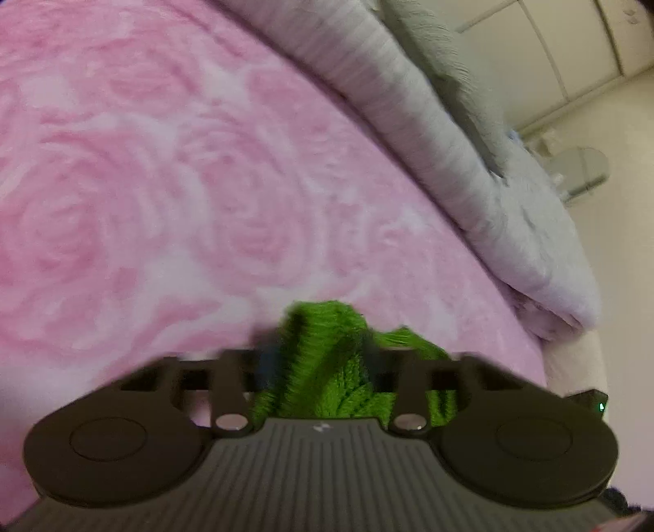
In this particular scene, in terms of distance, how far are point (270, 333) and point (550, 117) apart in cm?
213.0

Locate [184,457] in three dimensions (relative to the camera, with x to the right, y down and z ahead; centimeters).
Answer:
(-2.7, 3.8, 4.7)

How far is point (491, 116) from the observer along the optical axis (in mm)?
455

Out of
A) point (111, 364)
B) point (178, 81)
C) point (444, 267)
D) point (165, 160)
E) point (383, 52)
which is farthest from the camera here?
point (444, 267)

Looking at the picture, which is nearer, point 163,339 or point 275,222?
point 163,339

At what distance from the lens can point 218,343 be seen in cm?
13.2

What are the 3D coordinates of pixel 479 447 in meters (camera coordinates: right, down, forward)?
(0.032, 0.038, 0.049)

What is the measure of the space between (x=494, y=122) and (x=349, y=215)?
43.7cm

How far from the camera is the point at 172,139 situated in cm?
15.0

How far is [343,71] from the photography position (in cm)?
31.6

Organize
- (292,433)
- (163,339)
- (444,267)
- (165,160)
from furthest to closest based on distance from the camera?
(444,267), (165,160), (163,339), (292,433)

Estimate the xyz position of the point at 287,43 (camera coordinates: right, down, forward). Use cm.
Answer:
(-4.3, -25.8, 28.6)

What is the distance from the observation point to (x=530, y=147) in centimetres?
140.2

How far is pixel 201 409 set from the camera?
11.2 cm

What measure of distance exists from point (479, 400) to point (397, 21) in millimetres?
584

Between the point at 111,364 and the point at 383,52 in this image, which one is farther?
the point at 383,52

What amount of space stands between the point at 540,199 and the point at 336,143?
0.805m

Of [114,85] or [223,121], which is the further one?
[223,121]

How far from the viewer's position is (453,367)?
3.34 inches

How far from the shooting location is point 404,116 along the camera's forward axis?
362 mm

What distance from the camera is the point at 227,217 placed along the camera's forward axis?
162 mm

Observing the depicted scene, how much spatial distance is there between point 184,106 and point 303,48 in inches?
8.24

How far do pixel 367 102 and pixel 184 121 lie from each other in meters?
0.264
